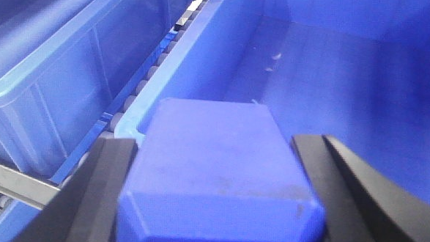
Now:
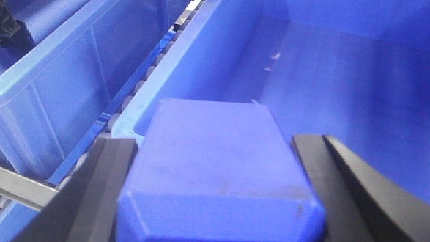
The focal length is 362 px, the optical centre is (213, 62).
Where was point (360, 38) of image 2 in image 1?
[361, 39]
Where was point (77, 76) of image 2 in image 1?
[79, 76]
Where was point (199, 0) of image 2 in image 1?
[200, 0]
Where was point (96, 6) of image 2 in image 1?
[99, 6]
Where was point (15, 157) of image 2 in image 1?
[17, 155]
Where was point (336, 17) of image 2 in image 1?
[337, 17]
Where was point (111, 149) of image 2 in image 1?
on the gripper
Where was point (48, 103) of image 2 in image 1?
[51, 102]
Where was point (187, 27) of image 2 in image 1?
[190, 27]
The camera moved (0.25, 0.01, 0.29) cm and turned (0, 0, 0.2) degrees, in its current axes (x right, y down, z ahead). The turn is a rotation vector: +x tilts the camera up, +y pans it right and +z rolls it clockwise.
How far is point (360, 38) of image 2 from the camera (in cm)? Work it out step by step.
Match in image 1: (361, 39)
Lens distortion: small
Without the rotation = (361, 39) rotated by (0, 0, -0.2) degrees = (361, 38)
Parallax in x = 361 - 360 = 1 px, too small to triangulate
Depth ~ 64.4 cm
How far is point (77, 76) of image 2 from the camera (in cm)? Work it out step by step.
Match in image 1: (79, 76)
Lens distortion: small
Without the rotation = (79, 76) rotated by (0, 0, -0.2) degrees = (79, 76)
Parallax in x = 79 - 77 = 2 px, too small to triangulate
Depth ~ 43.7 cm
